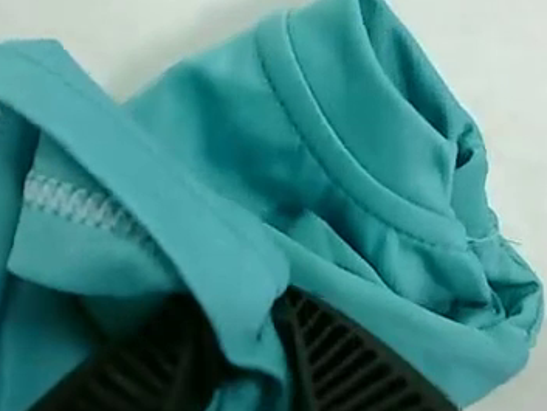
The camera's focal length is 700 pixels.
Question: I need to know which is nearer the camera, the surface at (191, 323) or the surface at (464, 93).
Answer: surface at (191, 323)

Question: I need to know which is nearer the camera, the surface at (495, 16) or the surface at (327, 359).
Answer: surface at (327, 359)

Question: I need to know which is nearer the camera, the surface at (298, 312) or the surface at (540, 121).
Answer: surface at (298, 312)

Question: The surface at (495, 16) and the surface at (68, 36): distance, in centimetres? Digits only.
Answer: 11.5

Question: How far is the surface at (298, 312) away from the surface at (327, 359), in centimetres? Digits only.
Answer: 1.4

